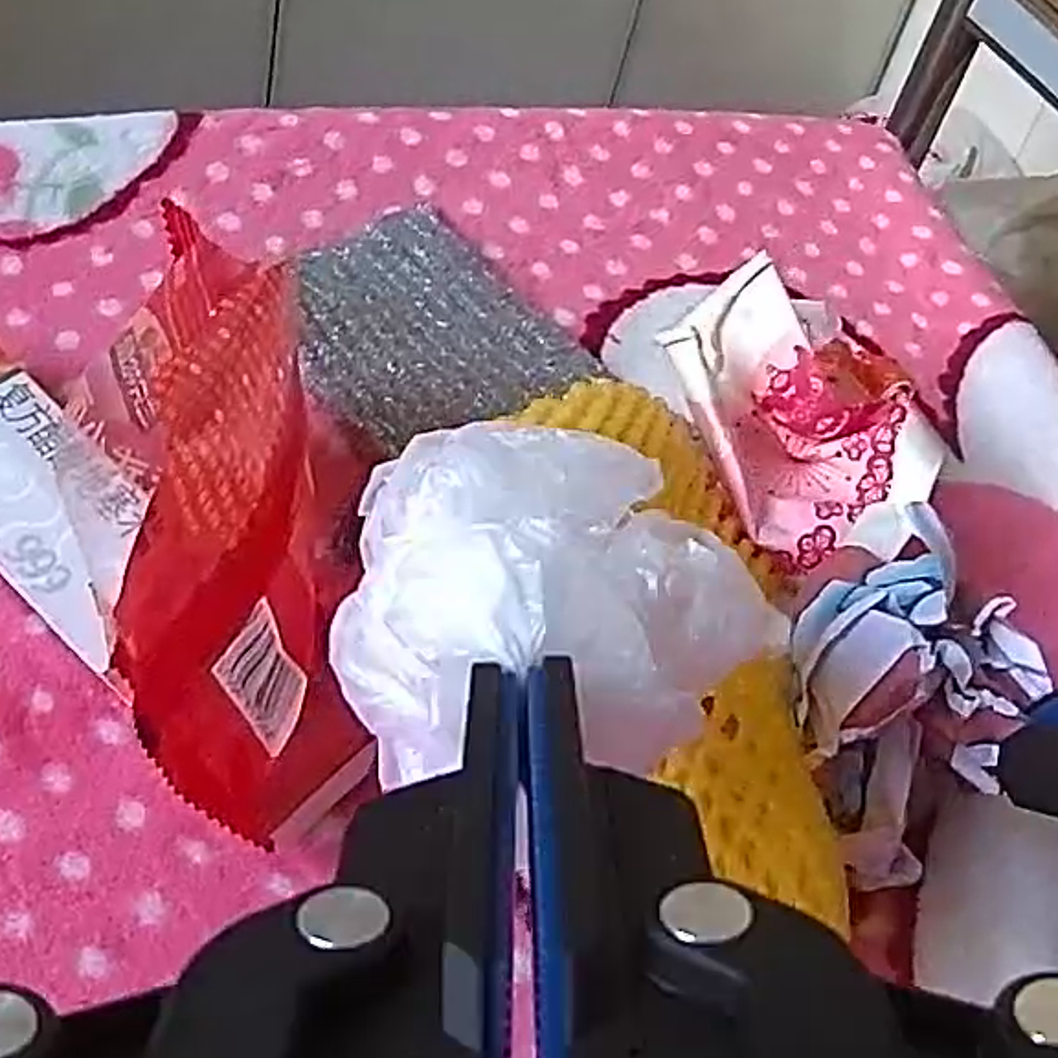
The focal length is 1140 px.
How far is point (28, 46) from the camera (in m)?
0.973
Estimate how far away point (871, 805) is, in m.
0.229
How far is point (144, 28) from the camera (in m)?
1.011
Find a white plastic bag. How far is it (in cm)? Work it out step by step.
Pixel: (506, 544)
Opposite edges: (336, 611), (756, 587)
Size in the image = √((756 - 336)² + (611 - 587)²) = 421 px
Physical size ≈ 5.6 cm
Depth = focal length · physical size / size in the image = 1140 · 5.6 / 421 = 15.2 cm
